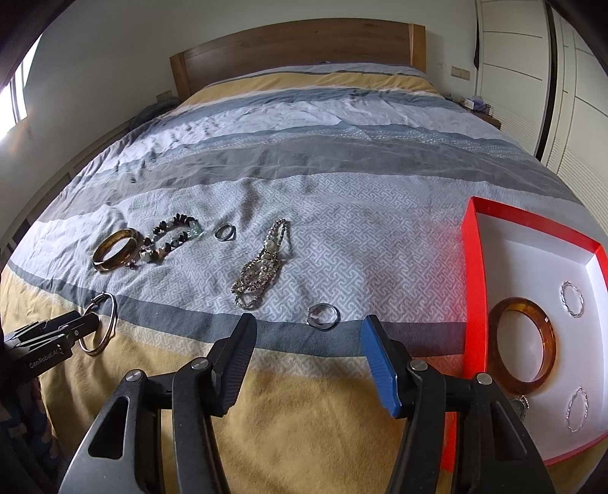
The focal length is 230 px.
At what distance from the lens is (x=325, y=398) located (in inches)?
4.51

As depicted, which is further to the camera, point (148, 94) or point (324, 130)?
point (148, 94)

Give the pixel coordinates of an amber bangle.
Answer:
(526, 342)

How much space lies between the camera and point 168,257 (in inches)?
8.10

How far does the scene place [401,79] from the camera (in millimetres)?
918

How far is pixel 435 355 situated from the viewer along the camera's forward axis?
0.400ft

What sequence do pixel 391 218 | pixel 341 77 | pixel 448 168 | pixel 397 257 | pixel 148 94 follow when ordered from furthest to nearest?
pixel 148 94 > pixel 341 77 > pixel 448 168 > pixel 391 218 > pixel 397 257

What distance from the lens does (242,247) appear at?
0.668ft

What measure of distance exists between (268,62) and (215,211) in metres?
1.593

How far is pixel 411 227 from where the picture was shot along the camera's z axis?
0.194 metres

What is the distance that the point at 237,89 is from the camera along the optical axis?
99.4cm

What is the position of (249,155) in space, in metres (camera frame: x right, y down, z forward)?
(-0.096, -0.167, 0.345)

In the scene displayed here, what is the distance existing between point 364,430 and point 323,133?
0.438 meters

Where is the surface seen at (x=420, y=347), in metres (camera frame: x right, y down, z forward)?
(0.069, 0.055, 0.127)

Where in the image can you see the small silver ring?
(323, 315)

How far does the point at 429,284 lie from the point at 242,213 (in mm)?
188

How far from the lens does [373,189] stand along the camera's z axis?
237mm

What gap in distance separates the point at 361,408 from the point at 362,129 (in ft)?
1.455

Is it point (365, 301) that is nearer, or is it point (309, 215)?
point (365, 301)
